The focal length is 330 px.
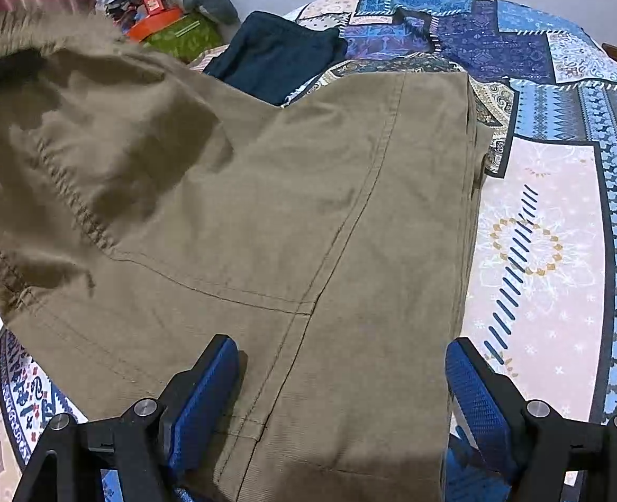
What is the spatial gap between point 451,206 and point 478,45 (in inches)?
16.49

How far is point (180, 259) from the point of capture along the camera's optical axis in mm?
170

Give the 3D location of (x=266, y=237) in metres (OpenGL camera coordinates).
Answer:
(-0.023, 0.007, -0.176)

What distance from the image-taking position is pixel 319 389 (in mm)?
117

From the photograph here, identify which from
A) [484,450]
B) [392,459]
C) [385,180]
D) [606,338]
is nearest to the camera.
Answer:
[484,450]

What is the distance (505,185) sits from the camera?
0.231 meters

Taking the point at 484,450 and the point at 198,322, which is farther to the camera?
the point at 198,322

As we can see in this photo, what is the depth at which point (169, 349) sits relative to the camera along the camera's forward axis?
13.4 cm

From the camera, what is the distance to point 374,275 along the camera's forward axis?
0.155 m

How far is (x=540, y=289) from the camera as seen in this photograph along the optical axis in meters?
0.159

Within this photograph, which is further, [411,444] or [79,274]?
[79,274]

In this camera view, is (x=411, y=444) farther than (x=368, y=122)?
No

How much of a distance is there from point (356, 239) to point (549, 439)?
0.134 metres

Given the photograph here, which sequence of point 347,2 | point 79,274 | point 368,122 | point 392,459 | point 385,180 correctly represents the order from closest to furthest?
point 392,459 → point 79,274 → point 385,180 → point 368,122 → point 347,2

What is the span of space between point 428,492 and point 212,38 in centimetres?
188.9

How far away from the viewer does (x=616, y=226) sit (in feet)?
0.506

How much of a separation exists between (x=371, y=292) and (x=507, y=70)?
1.393ft

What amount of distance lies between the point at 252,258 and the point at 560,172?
0.262m

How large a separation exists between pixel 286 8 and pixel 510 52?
4.340 feet

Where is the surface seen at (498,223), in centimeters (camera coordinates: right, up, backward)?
(13.4, 2.1, -20.4)

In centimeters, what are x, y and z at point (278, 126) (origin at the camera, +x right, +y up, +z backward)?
(-2.6, 10.0, -25.2)

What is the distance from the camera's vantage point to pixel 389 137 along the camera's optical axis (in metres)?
0.223

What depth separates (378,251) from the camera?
16.4 centimetres
